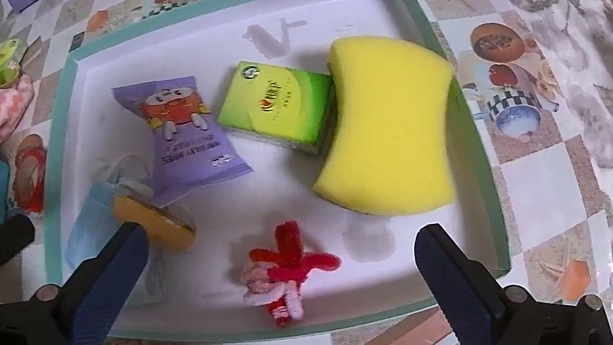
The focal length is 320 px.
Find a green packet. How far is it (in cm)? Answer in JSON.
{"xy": [277, 104], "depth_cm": 18.9}
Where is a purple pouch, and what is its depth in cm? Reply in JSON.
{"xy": [193, 149], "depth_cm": 18.6}
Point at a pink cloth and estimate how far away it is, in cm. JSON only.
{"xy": [1, 123], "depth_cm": 23.5}
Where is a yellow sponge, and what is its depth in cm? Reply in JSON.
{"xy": [387, 157], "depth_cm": 15.5}
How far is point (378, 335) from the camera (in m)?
0.153
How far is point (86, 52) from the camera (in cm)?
24.8
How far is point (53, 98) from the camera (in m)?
0.271
